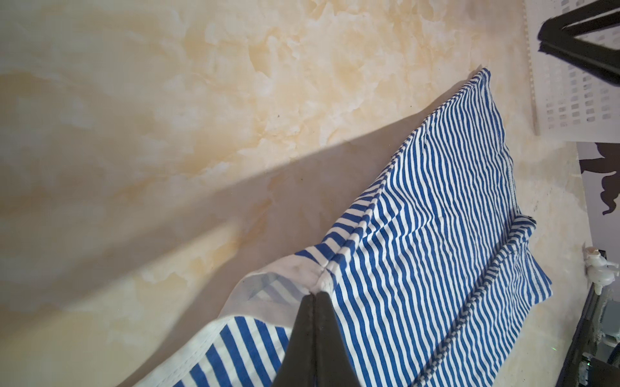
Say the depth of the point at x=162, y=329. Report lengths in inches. It's about 4.6 inches away.
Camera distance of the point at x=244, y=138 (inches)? Its depth is about 5.5 inches.
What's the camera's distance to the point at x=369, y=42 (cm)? 19.5 centimetres from the camera.
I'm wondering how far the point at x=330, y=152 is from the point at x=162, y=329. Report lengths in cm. It comes to 14.6 centimetres.
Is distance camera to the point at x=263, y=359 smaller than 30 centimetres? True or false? True
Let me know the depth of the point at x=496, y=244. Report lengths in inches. Approximately 11.4 inches.
